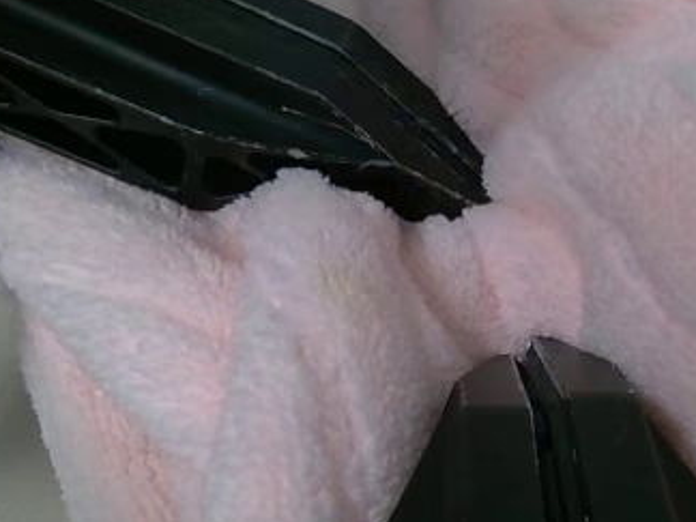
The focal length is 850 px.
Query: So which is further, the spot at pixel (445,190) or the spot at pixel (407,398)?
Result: spot at pixel (445,190)
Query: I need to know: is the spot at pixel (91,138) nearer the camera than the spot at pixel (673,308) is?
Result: no
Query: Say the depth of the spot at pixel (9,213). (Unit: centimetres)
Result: 10
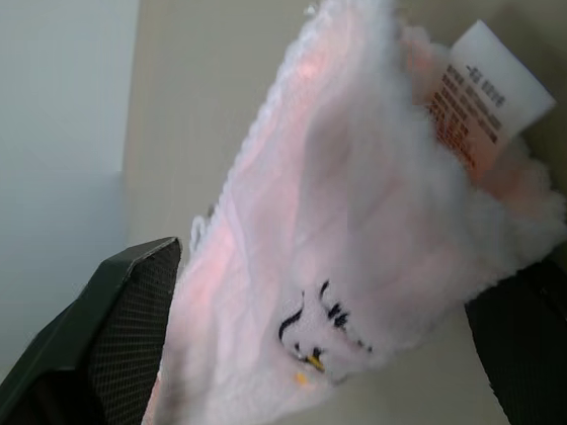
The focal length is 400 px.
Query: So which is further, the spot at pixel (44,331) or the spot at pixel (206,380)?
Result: spot at pixel (206,380)
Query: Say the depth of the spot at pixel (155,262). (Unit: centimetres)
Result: 8
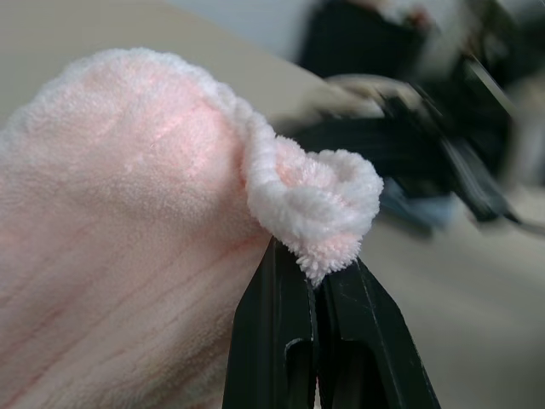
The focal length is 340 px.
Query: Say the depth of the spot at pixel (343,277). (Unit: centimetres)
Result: 7
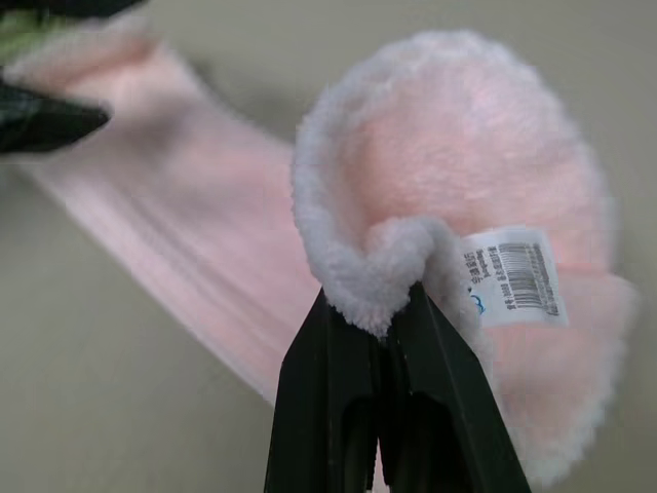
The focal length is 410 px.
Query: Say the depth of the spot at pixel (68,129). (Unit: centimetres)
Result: 14
